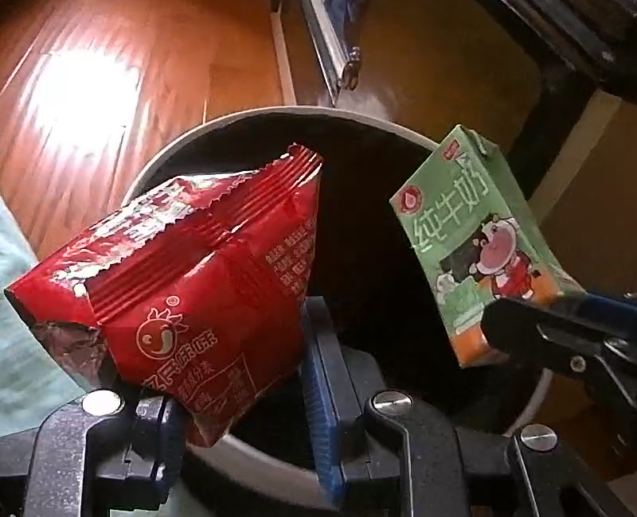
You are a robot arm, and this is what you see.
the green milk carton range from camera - 0.173 m
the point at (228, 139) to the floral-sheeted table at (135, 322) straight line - floral-sheeted table not found
